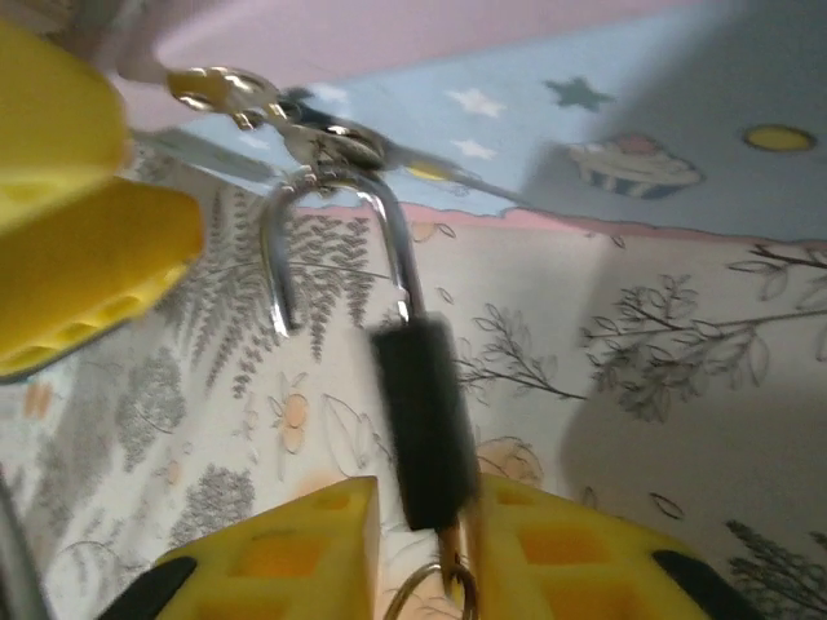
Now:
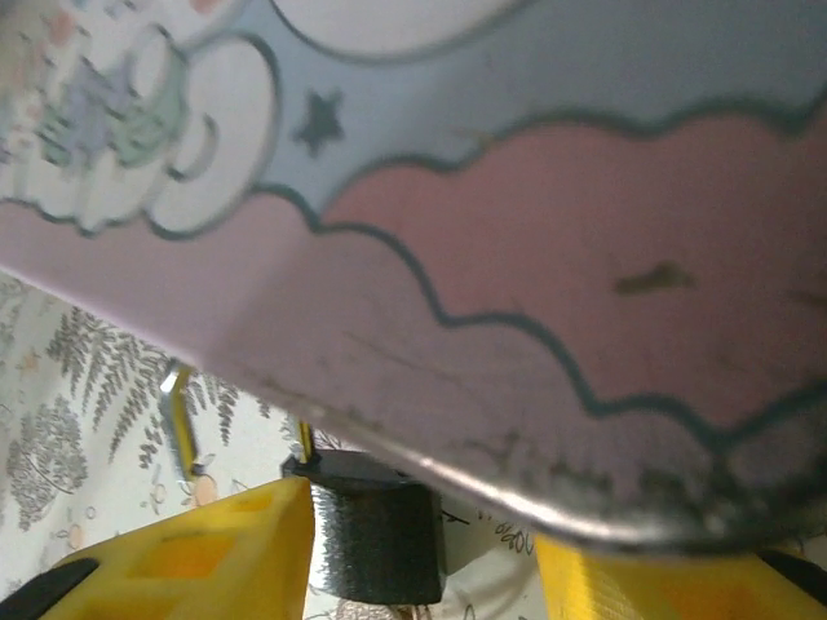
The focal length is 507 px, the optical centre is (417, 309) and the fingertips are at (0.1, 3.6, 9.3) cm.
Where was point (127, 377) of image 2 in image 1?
[224, 317]
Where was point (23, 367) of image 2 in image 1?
[134, 327]
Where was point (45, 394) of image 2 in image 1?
[151, 346]
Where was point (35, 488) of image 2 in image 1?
[139, 433]
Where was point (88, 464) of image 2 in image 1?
[186, 403]
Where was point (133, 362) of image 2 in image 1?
[230, 301]
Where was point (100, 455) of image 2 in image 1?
[197, 393]
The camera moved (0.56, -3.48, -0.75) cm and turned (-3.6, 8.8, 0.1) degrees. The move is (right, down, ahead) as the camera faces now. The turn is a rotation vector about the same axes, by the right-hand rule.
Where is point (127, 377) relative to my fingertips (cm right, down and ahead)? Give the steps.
Same point in image 1: (224, 317)
Lens distortion: small
Corrected for the turn = (224, 317) rotated by (3.6, -8.8, -0.1) degrees = (128, 285)
Disparity in y = 285 - 377 = -92 px
Pixels from centre = 285 - 309 = -24 px
Depth = (focal length * move down - pixels from centre * move ahead) / disparity = (507 * (-3.48) - (-24) * (-0.75)) / (-92) = (-1764.36 - 18) / (-92) = -1782.36 / (-92) = 19.4 cm
Right of the camera: about -11.3 cm
Down from the camera: about 2.6 cm
From the fingertips = (right, down, depth) - fingertips = (-11.3, 2.6, 19.4) - (0.1, 3.6, 9.3) = (-11.4, -1.0, 10.1) cm
Between the fingers? no
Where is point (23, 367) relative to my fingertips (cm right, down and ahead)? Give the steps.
Same point in image 1: (134, 327)
Lens distortion: small
Corrected for the turn = (134, 327) rotated by (3.6, -8.8, -0.1) degrees = (21, 296)
Disparity in y = 296 - 367 = -71 px
Pixels from centre = 296 - 309 = -13 px
Depth = (focal length * move down - pixels from centre * move ahead) / disparity = (507 * (-3.48) - (-13) * (-0.75)) / (-71) = (-1764.36 - 9.75) / (-71) = -1774.11 / (-71) = 25.0 cm
Right of the camera: about -19.7 cm
Down from the camera: about 2.9 cm
From the fingertips = (right, down, depth) - fingertips = (-19.7, 2.9, 25.0) - (0.1, 3.6, 9.3) = (-19.8, -0.7, 15.7) cm
Between the fingers? no
